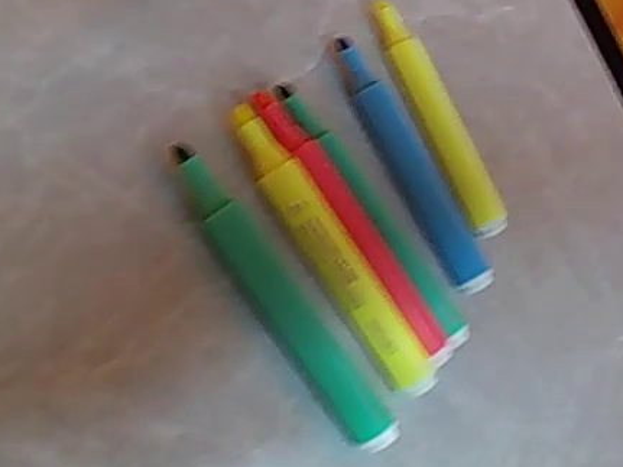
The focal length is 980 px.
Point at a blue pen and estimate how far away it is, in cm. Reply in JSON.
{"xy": [398, 142], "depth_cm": 40.9}
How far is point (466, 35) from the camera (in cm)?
52.3
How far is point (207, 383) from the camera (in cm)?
29.2
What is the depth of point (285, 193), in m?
0.34
